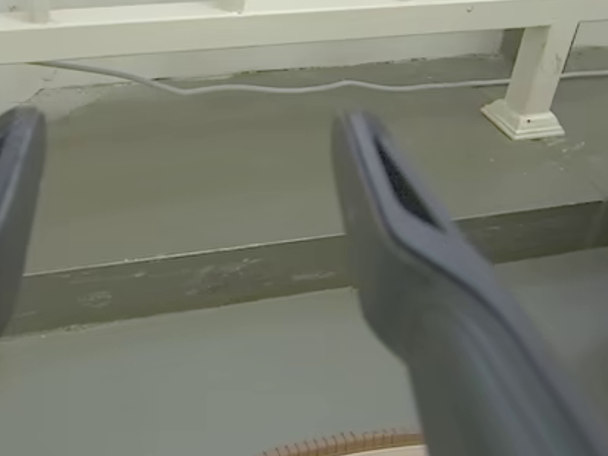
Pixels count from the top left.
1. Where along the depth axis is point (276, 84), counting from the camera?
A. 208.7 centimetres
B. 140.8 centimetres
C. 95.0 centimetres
C
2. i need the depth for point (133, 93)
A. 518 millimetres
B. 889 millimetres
B
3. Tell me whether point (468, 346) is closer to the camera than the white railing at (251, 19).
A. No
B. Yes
B
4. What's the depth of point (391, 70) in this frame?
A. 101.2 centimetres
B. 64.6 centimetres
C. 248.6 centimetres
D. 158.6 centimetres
A
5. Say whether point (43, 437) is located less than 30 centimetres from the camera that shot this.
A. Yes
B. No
B
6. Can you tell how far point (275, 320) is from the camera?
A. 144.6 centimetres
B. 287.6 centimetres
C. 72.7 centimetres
C
